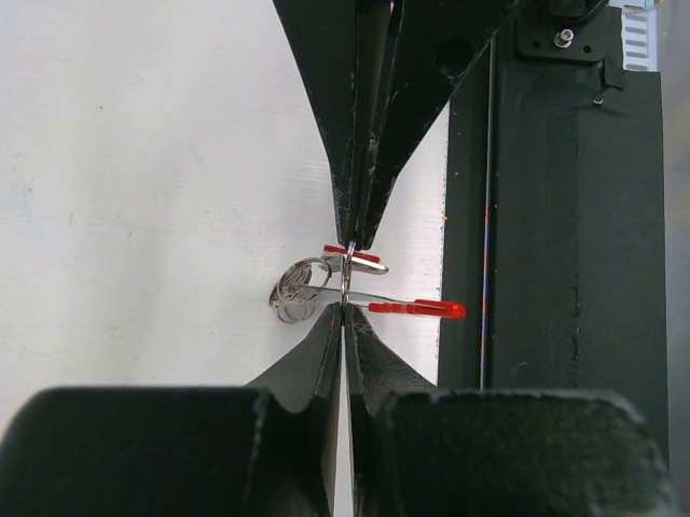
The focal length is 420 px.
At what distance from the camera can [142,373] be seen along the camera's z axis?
11.33 inches

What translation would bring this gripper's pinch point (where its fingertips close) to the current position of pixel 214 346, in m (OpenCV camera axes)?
(-0.091, 0.039, 0.143)

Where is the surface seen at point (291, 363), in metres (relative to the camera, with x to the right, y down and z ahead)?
(-0.012, 0.021, 0.092)

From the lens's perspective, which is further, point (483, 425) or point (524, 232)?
point (524, 232)

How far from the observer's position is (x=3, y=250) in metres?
0.293

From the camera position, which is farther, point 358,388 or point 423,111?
point 423,111

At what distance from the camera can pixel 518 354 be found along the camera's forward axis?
300 millimetres

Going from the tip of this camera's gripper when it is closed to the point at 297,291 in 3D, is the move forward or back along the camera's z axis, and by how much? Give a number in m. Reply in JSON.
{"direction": "forward", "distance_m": 0.146}

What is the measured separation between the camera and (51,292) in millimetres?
291

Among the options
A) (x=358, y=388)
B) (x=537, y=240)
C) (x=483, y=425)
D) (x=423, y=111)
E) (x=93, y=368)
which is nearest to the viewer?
(x=483, y=425)

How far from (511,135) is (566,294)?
127 mm

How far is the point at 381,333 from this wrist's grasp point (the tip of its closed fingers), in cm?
15.6

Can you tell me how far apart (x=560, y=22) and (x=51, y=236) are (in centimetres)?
41.6

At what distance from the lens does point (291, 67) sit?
1.056 feet

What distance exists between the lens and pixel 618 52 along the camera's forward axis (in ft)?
1.092

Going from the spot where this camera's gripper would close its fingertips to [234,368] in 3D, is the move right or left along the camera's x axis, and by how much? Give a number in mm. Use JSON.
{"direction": "left", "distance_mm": 76}

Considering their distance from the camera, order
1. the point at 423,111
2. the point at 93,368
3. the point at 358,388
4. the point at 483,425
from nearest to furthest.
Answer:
1. the point at 483,425
2. the point at 358,388
3. the point at 423,111
4. the point at 93,368

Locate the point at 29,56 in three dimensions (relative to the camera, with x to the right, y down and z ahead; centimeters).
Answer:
(-23.7, -15.6, 31.2)

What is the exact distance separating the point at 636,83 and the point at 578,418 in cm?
39.8

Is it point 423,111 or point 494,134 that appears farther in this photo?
point 494,134

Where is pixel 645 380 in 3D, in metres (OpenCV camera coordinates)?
(0.214, 0.083, 0.301)

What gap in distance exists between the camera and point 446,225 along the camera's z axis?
1.039ft

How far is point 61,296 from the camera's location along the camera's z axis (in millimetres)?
291

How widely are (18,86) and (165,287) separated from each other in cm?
18.7

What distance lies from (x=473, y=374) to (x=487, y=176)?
0.490 feet

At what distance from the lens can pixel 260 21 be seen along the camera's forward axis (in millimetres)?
325
